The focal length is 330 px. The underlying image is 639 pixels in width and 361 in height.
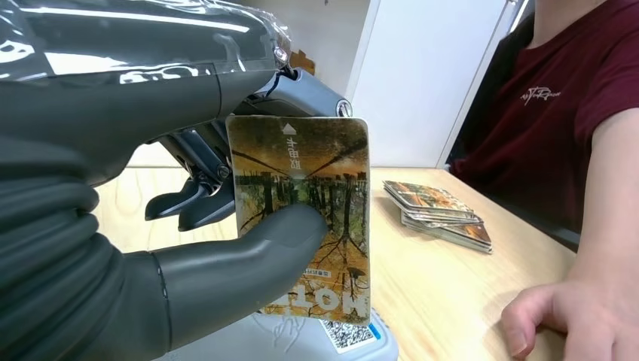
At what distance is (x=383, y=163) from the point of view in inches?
16.90

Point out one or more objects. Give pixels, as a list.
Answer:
- QR sticker (343, 339)
- card (347, 218)
